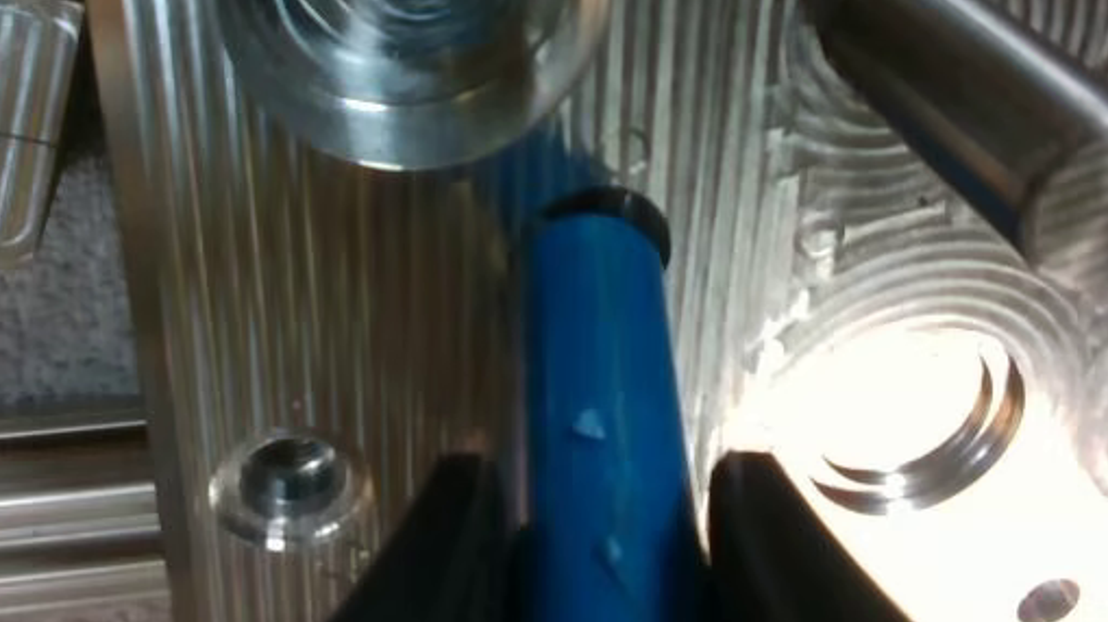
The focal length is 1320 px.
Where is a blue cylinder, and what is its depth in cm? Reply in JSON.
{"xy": [614, 560], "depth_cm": 10.0}
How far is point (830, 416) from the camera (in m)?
0.177
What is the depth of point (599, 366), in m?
0.118
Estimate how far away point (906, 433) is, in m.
0.181
